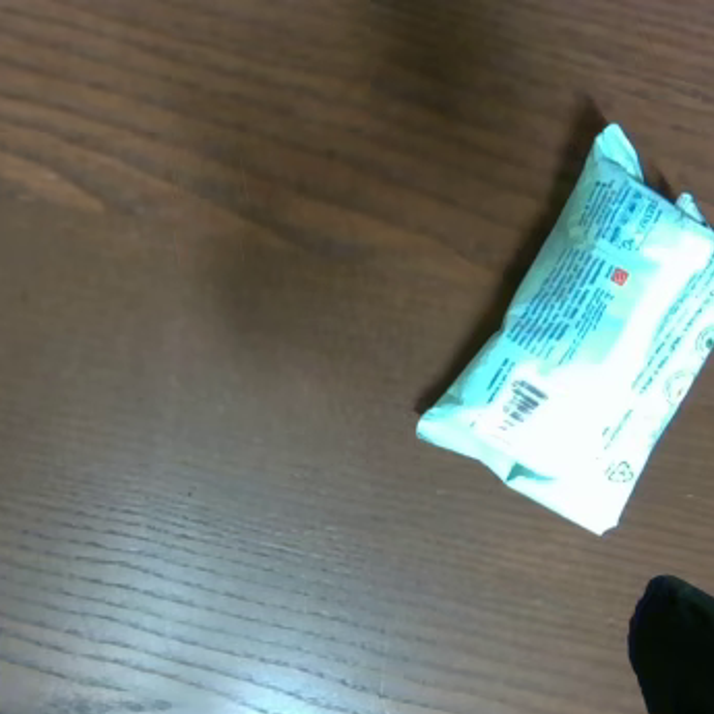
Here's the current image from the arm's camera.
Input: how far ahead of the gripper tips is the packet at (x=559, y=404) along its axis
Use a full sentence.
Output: The forward distance from the fingertips along the gripper's axis to the packet is 14 cm.
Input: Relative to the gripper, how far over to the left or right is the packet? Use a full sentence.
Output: Relative to the jaws, the side-to-side position of the packet is 9 cm to the right.
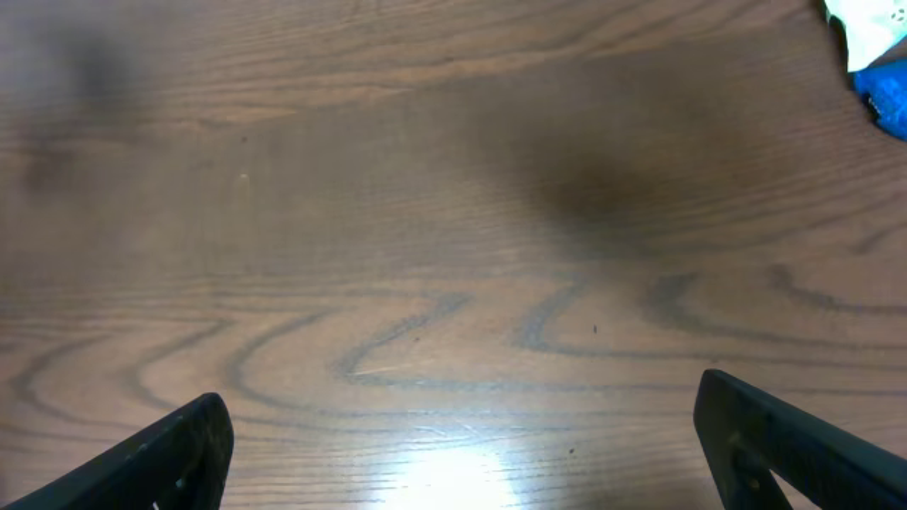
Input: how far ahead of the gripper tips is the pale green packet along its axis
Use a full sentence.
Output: The forward distance from the fingertips along the gripper's axis to the pale green packet is 26 cm.
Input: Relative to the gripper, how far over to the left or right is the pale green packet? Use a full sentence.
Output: Relative to the jaws, the side-to-side position of the pale green packet is 28 cm to the right.
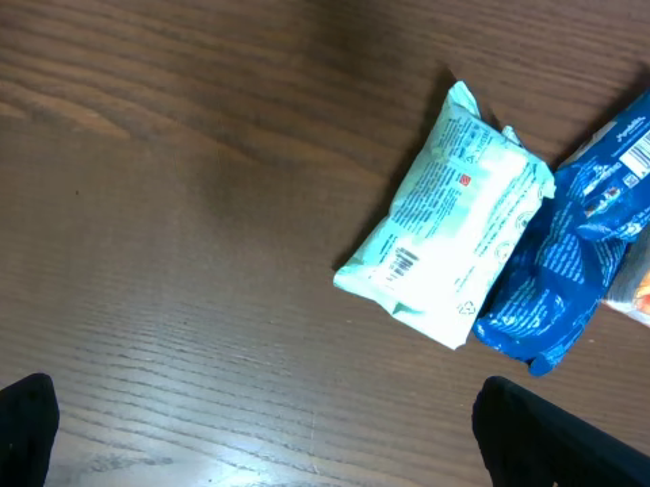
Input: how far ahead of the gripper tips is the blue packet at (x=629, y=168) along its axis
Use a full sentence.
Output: The forward distance from the fingertips along the gripper's axis to the blue packet is 17 cm.
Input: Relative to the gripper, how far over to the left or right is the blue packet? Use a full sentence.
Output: Relative to the jaws, the side-to-side position of the blue packet is 21 cm to the right.
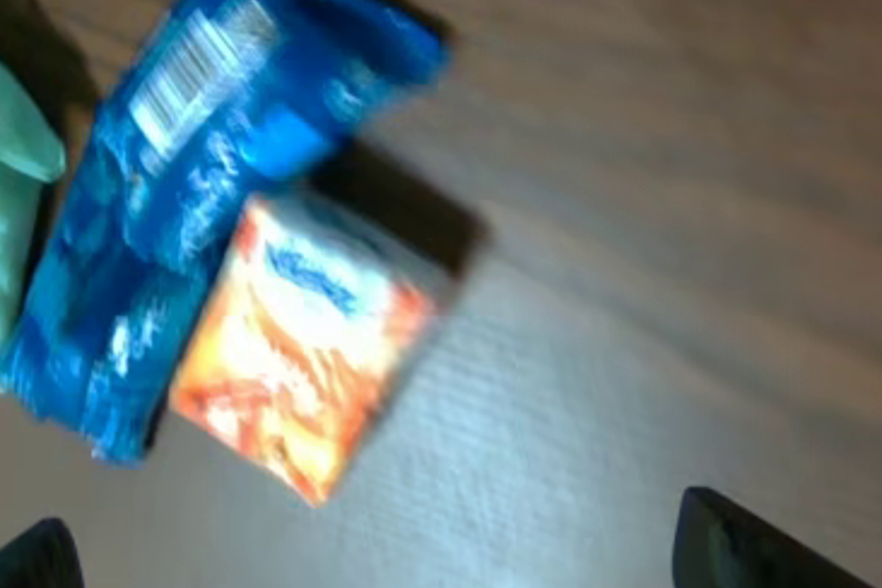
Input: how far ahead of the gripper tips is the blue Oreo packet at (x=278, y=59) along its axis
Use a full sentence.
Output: The forward distance from the fingertips along the gripper's axis to the blue Oreo packet is 11 cm.
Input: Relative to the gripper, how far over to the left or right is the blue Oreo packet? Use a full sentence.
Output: Relative to the jaws, the side-to-side position of the blue Oreo packet is 2 cm to the left.
